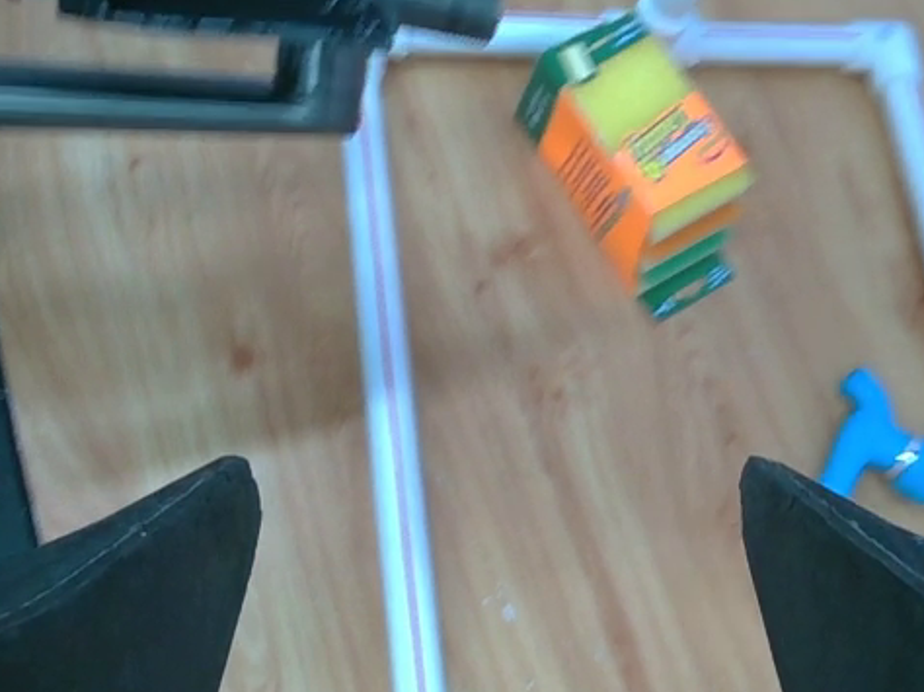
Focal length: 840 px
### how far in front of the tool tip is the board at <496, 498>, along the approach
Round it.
Looks like 16 centimetres.

